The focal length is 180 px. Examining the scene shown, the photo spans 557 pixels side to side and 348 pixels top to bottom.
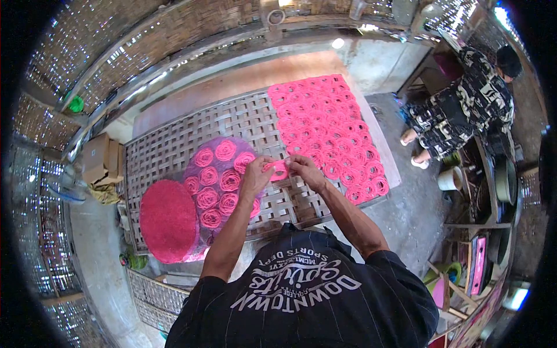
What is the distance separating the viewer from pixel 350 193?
0.61m

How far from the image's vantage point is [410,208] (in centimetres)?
117.2

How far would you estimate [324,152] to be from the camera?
24.98 inches

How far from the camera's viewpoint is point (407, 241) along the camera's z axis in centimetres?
111.3

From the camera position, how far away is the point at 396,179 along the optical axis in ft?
1.99

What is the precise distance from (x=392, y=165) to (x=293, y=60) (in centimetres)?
65.6

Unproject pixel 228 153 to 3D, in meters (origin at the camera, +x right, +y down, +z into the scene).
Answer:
(-0.191, -0.069, 0.649)

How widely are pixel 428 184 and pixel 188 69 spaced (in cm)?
195.9

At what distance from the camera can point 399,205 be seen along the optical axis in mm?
1190

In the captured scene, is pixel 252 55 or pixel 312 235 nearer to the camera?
pixel 312 235

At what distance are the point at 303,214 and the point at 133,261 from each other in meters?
1.50

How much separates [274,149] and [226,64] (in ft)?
1.65

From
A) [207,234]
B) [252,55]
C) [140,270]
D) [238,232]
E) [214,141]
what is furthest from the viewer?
[140,270]

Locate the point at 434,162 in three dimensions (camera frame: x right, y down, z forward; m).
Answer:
(1.504, -0.090, 1.242)

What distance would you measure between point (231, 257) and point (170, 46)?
36.12 inches

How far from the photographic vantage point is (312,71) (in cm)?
74.1

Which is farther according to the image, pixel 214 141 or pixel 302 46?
pixel 302 46

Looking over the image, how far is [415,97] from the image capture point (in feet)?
4.03

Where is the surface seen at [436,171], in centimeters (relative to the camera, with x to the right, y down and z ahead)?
(146.7, 0.2, 118.2)

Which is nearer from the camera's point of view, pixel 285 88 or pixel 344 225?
pixel 344 225

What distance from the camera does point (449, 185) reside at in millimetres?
1017

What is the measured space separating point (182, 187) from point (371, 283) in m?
0.68

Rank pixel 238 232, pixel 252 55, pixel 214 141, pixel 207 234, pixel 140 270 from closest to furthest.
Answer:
1. pixel 238 232
2. pixel 207 234
3. pixel 214 141
4. pixel 252 55
5. pixel 140 270
